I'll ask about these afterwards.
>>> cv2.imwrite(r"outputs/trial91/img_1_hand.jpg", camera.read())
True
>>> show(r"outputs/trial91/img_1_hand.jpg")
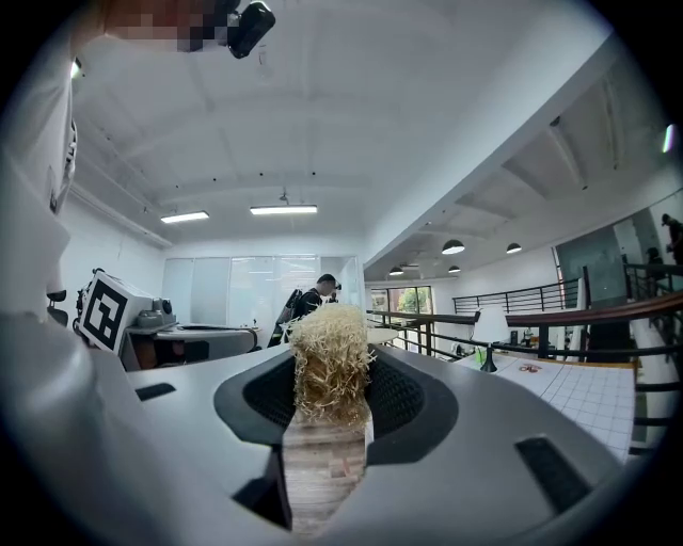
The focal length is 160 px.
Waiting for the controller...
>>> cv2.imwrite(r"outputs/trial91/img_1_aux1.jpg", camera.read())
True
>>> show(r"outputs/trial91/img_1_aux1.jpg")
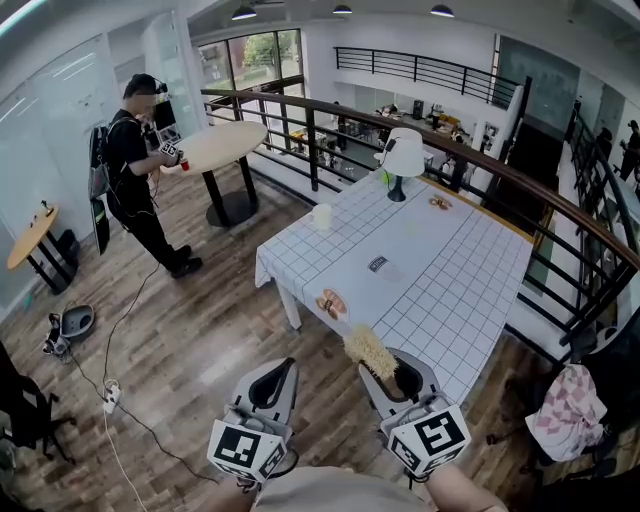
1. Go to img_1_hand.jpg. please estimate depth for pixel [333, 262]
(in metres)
4.04
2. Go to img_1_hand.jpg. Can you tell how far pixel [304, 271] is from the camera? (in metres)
3.75
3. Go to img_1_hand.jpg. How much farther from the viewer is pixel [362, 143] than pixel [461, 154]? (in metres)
1.29
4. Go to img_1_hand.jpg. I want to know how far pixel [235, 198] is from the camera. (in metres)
3.18
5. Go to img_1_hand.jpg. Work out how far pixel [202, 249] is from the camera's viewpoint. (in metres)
3.43
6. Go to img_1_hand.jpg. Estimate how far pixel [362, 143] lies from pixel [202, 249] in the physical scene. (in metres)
4.40
